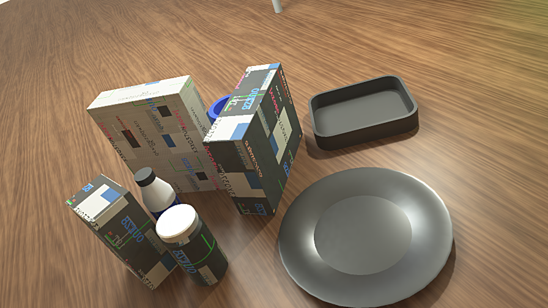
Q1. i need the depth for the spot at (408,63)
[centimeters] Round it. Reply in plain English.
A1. The camera is 87 centimetres from the spot at (408,63).

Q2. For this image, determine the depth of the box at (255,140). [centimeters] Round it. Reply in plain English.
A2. 58 centimetres or so.

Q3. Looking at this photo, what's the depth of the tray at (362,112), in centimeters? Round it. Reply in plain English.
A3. It's about 78 centimetres away.

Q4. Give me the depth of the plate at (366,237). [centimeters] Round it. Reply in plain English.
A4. Approximately 56 centimetres.

